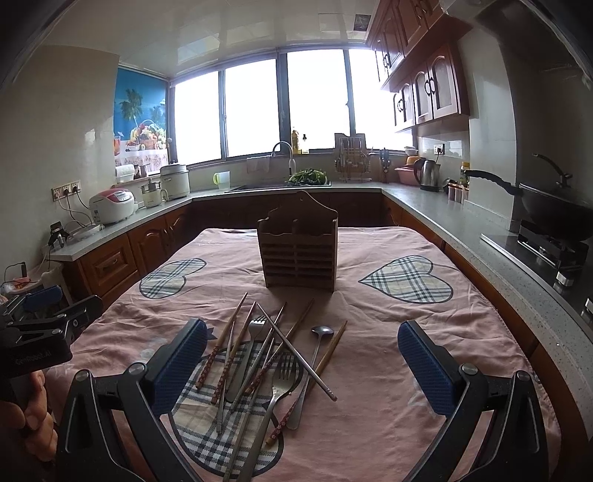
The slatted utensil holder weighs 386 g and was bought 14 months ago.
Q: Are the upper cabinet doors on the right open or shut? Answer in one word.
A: Shut
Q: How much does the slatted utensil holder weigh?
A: The slatted utensil holder weighs 386 g.
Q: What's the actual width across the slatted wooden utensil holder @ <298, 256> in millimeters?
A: Approx. 151 millimeters
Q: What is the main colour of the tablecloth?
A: The tablecloth is mainly pink.
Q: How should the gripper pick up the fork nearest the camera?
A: Grip it by the handle and lift slowly so that the utensils lying around it don't get dragged along.
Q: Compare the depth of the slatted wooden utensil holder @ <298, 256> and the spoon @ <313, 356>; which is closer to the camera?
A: The spoon
